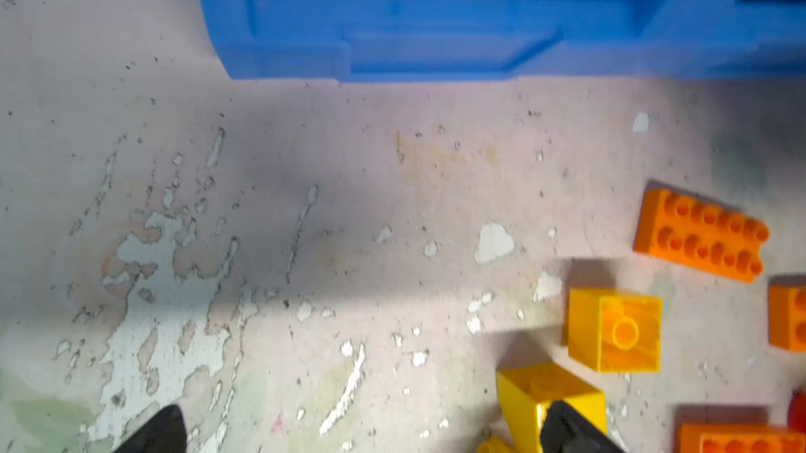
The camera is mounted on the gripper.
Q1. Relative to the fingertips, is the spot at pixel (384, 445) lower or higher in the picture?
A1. In the picture, the spot at pixel (384, 445) appears lower than the fingertips.

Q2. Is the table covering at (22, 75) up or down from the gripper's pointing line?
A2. In gripper coordinates, the vertical direction toward the table covering at (22, 75) is up.

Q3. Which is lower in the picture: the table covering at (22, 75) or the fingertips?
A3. In the picture, the fingertips appear lower than the table covering at (22, 75).

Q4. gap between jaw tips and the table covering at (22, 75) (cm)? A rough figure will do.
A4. The Euclidean distance from the gripper fingertips to the table covering at (22, 75) is 18 centimetres.

